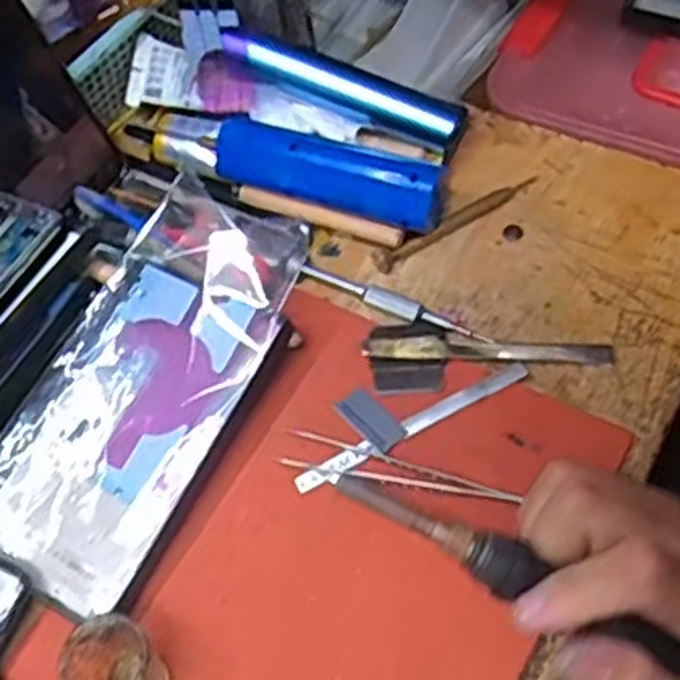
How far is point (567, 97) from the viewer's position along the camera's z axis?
0.58 metres

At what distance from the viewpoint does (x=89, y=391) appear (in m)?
0.45

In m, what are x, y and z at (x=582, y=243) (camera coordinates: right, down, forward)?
(0.131, -0.053, 0.494)

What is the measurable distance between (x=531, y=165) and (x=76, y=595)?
0.34m

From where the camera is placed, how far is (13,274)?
1.486 ft

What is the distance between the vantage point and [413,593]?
0.40m

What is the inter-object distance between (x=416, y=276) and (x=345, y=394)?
0.09 m

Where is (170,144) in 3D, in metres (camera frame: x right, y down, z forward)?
(-0.102, -0.117, 0.537)

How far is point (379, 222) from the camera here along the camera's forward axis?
488 millimetres

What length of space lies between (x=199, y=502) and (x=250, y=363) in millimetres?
72

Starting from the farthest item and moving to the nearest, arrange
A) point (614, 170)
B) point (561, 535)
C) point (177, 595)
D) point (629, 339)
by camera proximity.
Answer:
point (614, 170) → point (629, 339) → point (177, 595) → point (561, 535)

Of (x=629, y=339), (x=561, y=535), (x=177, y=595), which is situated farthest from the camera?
(x=629, y=339)

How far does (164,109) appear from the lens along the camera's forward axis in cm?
56.4

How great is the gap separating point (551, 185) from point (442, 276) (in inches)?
3.47

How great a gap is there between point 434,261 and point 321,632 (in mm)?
208

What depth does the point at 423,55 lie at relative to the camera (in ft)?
2.22

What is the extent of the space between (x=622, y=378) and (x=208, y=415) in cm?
20.3

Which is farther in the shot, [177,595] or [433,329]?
[433,329]

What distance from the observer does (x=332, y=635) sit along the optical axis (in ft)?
1.31

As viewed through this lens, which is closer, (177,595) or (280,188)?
(177,595)

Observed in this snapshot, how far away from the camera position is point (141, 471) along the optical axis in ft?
1.43

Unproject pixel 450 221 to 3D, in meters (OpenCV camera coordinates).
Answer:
(0.063, -0.068, 0.515)

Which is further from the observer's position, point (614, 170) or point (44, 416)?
point (614, 170)
